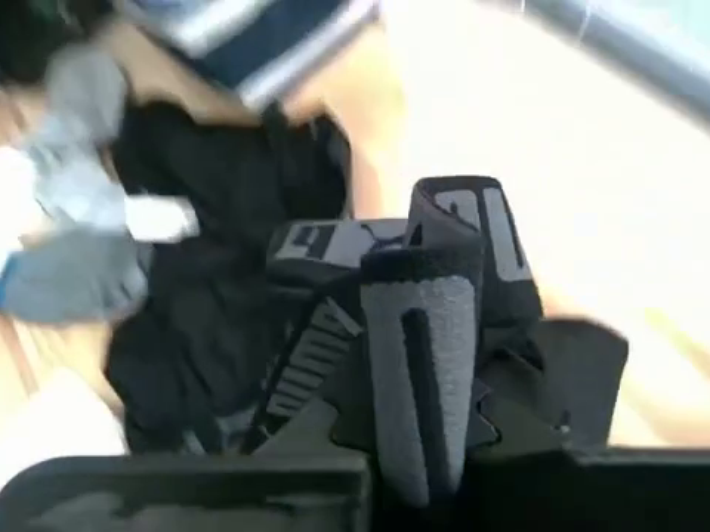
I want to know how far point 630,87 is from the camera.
Roughly 0.360 metres
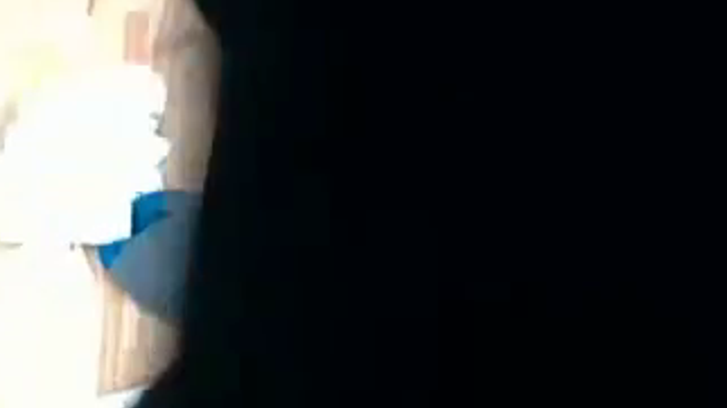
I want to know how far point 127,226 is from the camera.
Roughly 0.456 metres
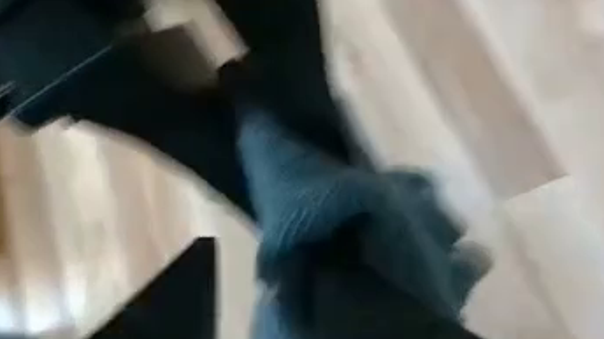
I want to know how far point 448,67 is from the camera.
Roughly 0.397 metres
